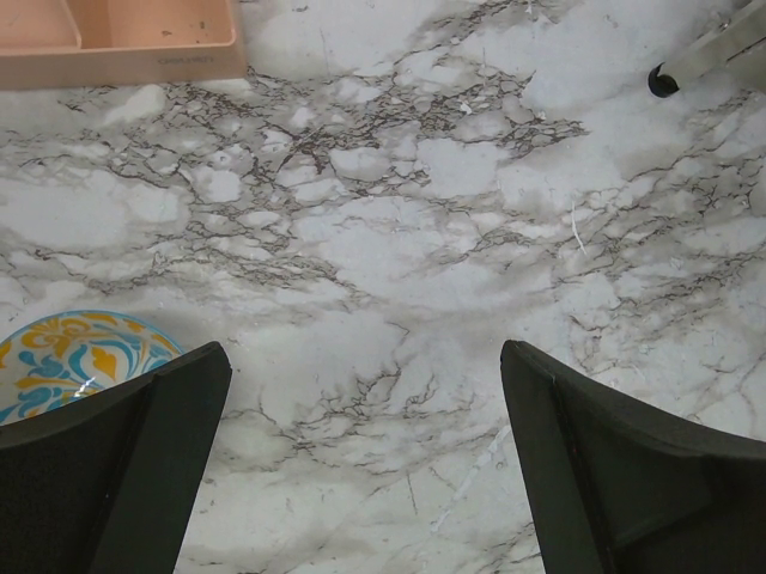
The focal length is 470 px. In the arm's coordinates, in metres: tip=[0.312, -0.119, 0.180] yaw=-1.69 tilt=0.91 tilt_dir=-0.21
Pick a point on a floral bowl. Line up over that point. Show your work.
Floral bowl: pixel (70, 355)
Spot straight below the gripper: (345, 328)
Gap right in the picture ≈ -0.162 m
Gap up in the picture ≈ -0.014 m
Picture right, in the arm's axes = (cos(yaw), sin(yaw)) = (cos(-1.69), sin(-1.69)) = (-0.119, -0.993)
Picture up, in the arm's axes = (-sin(yaw), cos(yaw)) = (0.993, -0.119)
Move = gap right * picture right + gap up * picture up = -0.162 * (-0.119, -0.993) + (-0.014) * (0.993, -0.119) = (0.005, 0.163) m
Target = tip + move = (0.312, -0.119) + (0.005, 0.163) = (0.317, 0.044) m
Length of the move = sqrt(0.005^2 + 0.163^2) = 0.163 m
Lined up to begin with (within 0.02 m)? 0.163 >= 0.02, so no
